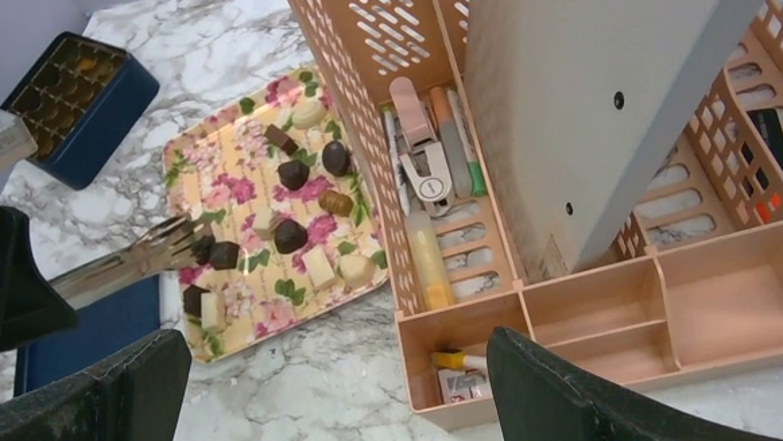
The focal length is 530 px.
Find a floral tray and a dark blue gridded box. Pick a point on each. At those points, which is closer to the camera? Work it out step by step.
Floral tray: pixel (221, 163), depth ≈ 59.7 cm
Dark blue gridded box: pixel (86, 92), depth ≈ 70.3 cm
Comparison: 59.7 < 70.3
Closer to the camera: floral tray
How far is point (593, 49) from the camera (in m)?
0.249
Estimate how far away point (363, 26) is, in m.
0.442
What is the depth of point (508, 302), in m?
0.345
